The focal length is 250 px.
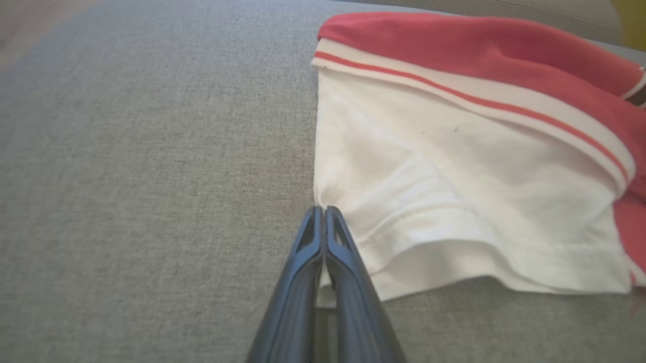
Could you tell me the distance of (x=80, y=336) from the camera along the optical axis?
7.4 centimetres

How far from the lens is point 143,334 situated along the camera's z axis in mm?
76

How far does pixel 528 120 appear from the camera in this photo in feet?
0.329

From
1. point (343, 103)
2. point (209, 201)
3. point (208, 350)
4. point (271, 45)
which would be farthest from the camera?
point (271, 45)

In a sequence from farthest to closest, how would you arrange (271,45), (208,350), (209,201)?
(271,45) > (209,201) > (208,350)

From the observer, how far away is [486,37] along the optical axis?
0.107m

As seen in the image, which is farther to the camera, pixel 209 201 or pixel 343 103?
pixel 343 103

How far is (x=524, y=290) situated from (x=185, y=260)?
0.127 m

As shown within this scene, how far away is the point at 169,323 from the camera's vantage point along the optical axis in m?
0.078

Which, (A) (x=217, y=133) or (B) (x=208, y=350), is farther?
(A) (x=217, y=133)

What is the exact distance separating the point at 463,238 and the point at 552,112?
0.234 feet

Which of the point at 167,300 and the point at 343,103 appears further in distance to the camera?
the point at 343,103

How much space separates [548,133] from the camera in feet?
0.316

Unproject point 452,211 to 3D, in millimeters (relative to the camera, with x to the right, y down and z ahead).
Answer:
(43, 6, 82)

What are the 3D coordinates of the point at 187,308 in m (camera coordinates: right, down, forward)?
(-0.045, 0.039, 0.081)

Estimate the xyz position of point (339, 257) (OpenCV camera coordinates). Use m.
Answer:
(0.005, 0.020, 0.076)

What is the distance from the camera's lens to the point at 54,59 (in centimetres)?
14.1

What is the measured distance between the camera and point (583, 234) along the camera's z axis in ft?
0.291

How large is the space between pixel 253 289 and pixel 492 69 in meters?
0.136

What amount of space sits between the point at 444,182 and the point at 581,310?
0.074 meters

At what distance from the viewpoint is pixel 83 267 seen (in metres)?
0.084

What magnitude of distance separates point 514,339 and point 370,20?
0.496 feet

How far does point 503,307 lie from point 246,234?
0.099m
